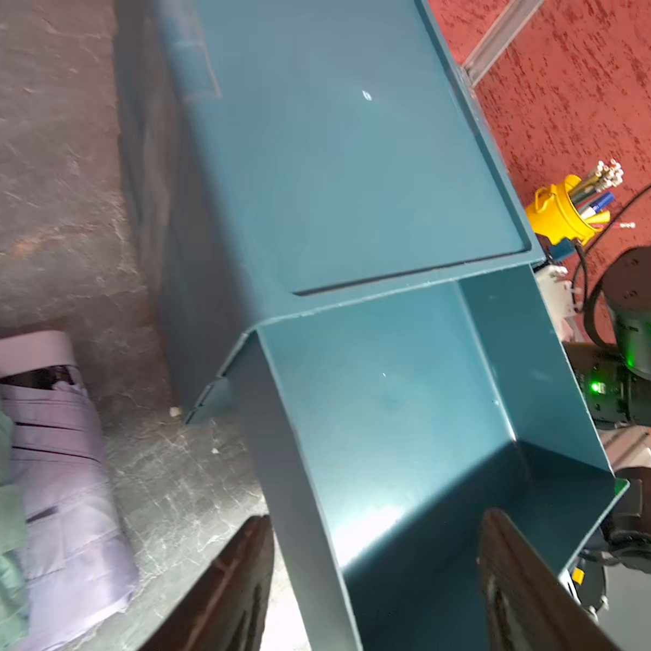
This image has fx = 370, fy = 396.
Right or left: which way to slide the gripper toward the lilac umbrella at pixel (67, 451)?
left

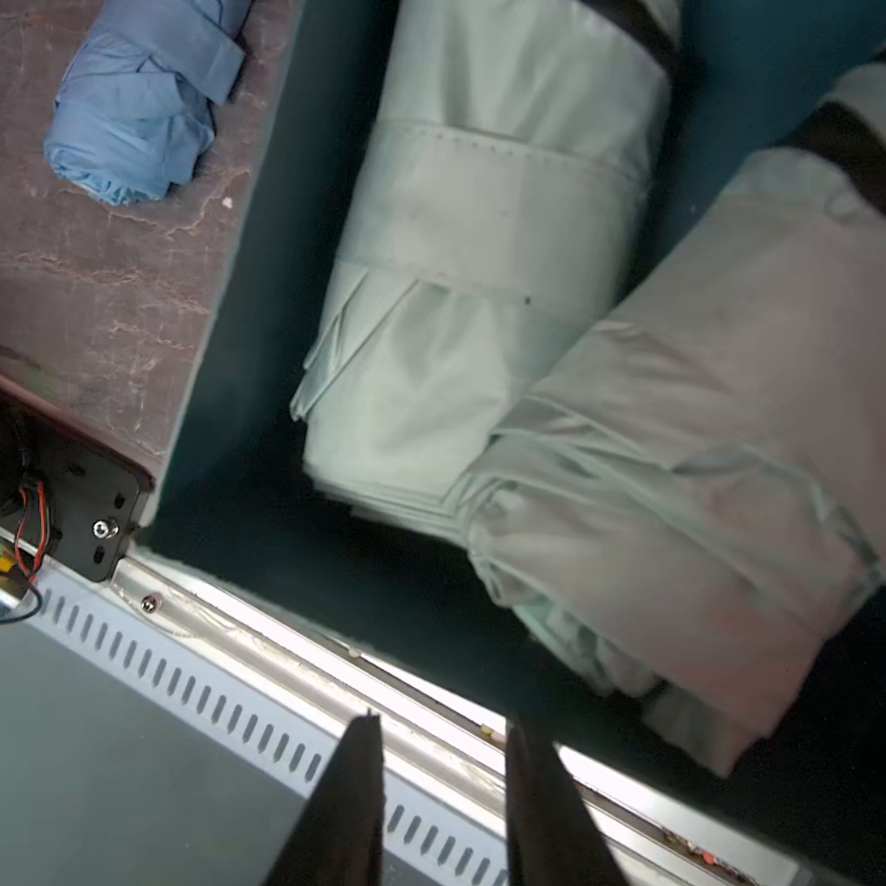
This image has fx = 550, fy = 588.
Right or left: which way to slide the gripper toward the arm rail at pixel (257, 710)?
left

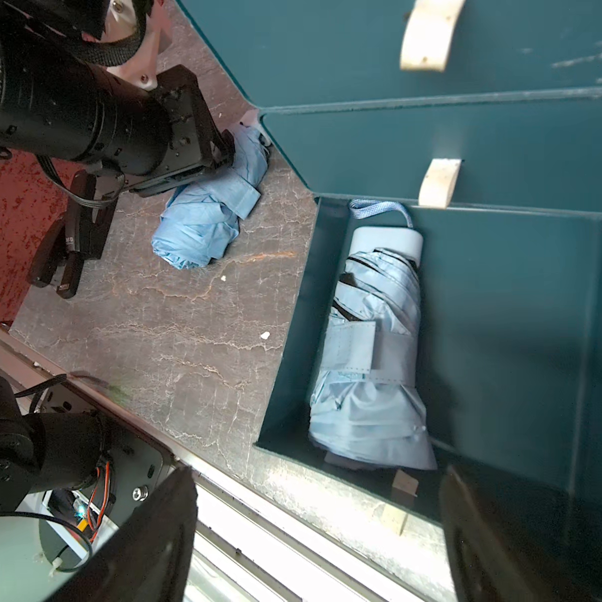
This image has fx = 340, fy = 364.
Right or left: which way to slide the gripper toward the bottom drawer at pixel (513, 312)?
right

